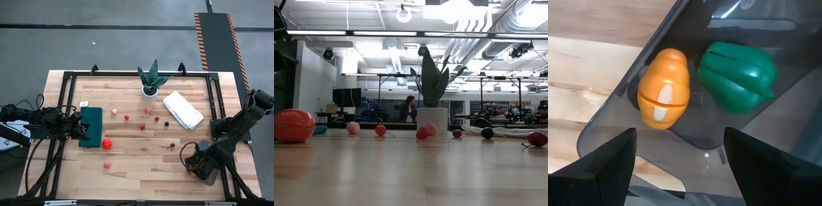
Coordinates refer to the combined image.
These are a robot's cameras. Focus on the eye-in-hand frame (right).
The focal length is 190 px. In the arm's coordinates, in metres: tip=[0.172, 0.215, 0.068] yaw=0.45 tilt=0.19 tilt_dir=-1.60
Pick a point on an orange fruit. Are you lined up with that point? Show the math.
Orange fruit: at (663, 88)
Going straight down, the gripper lands at: (683, 99)
Gap right in the image ≈ -0.016 m
Gap up in the image ≈ 0.010 m
Image right, in the arm's axes = (cos(yaw), sin(yaw)) = (cos(0.45), sin(0.45)) = (0.900, 0.435)
Image up, in the arm's axes = (-sin(yaw), cos(yaw)) = (-0.435, 0.900)
Move = gap right × image right + gap up × image up = -0.016 × (0.900, 0.435) + 0.010 × (-0.435, 0.900) = (-0.019, 0.002) m
New position = tip + move = (0.172, 0.215) + (-0.019, 0.002) = (0.153, 0.217) m
Length of the move = √((-0.019)² + 0.002²) = 0.019 m
Lined up (within 0.02 m)? 0.019 < 0.02, so yes
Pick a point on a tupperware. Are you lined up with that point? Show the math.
Tupperware: at (610, 117)
Going straight down, the gripper lands at: (683, 99)
Gap right in the image ≈ -0.077 m
Gap up in the image ≈ -0.042 m
Image right, in the arm's axes = (cos(yaw), sin(yaw)) = (cos(0.45), sin(0.45)) = (0.900, 0.435)
Image up, in the arm's axes = (-sin(yaw), cos(yaw)) = (-0.435, 0.900)
Move = gap right × image right + gap up × image up = -0.077 × (0.900, 0.435) + (-0.042) × (-0.435, 0.900) = (-0.051, -0.071) m
New position = tip + move = (0.172, 0.215) + (-0.051, -0.071) = (0.121, 0.144) m
Length of the move = √((-0.051)² + (-0.071)²) = 0.087 m
Lined up (within 0.02 m)? 0.087 ≥ 0.02, so no
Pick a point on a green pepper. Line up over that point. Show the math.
Green pepper: at (737, 75)
Going straight down, the gripper lands at: (683, 99)
Gap right in the image ≈ 0.035 m
Gap up in the image ≈ 0.024 m
Image right, in the arm's axes = (cos(yaw), sin(yaw)) = (cos(0.45), sin(0.45)) = (0.900, 0.435)
Image up, in the arm's axes = (-sin(yaw), cos(yaw)) = (-0.435, 0.900)
Move = gap right × image right + gap up × image up = 0.035 × (0.900, 0.435) + 0.024 × (-0.435, 0.900) = (0.021, 0.037) m
New position = tip + move = (0.172, 0.215) + (0.021, 0.037) = (0.193, 0.252) m
Length of the move = √(0.021² + 0.037²) = 0.043 m
Lined up to begin with (within 0.02 m)? 0.043 ≥ 0.02, so no
